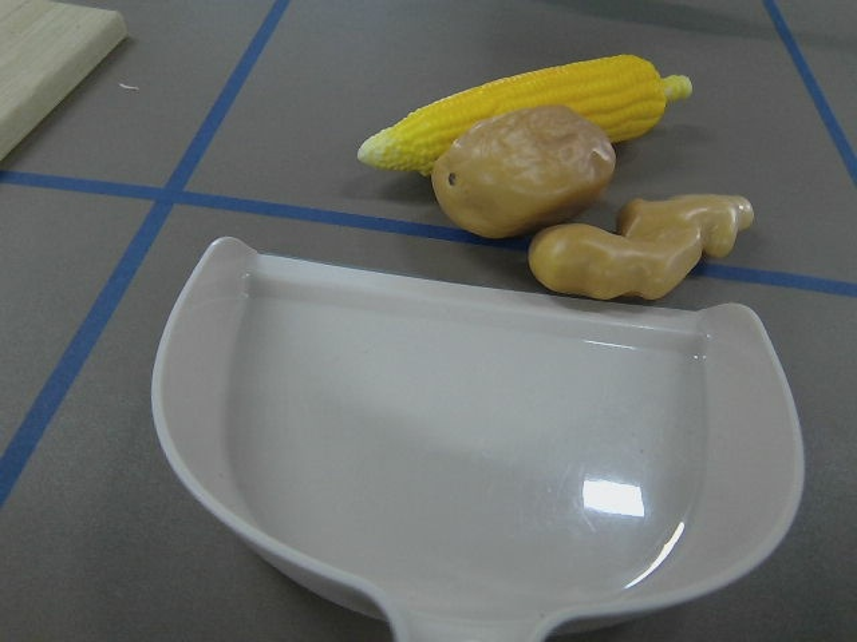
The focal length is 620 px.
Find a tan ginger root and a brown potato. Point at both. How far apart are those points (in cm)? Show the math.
Tan ginger root: at (576, 257), depth ≈ 28.1 cm
Brown potato: at (525, 170), depth ≈ 28.1 cm
Difference across the image ≈ 4.5 cm
Depth difference = 28.1 - 28.1 = 0.0 cm
Total distance = sqrt(difference across the image^2 + depth difference^2) = sqrt(4.5^2 + 0.0^2) = 4.5 cm
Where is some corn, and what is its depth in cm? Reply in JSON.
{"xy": [620, 92], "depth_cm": 34.6}
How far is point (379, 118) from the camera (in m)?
0.384
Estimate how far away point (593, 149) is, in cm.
29.5
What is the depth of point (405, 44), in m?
0.442
